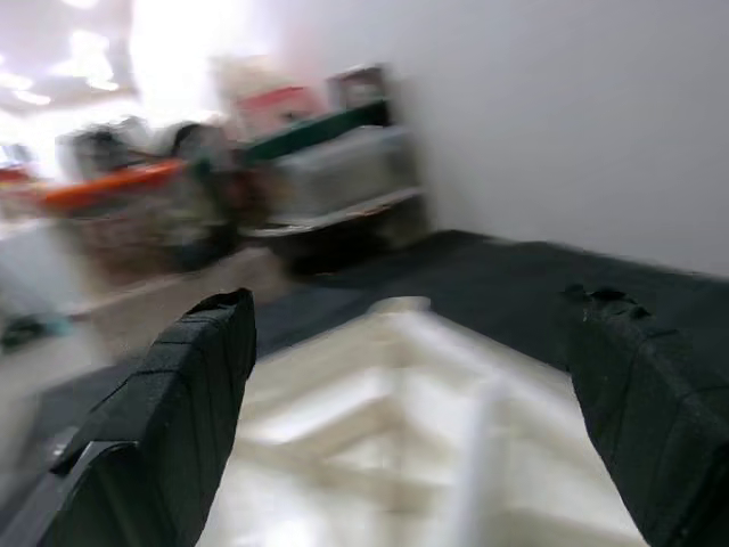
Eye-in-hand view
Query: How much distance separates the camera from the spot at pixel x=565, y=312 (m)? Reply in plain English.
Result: 0.10 m from the camera.
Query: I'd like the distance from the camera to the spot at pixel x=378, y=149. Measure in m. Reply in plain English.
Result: Looks like 0.95 m.
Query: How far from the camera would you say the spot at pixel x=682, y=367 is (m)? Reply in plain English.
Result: Maybe 0.07 m.
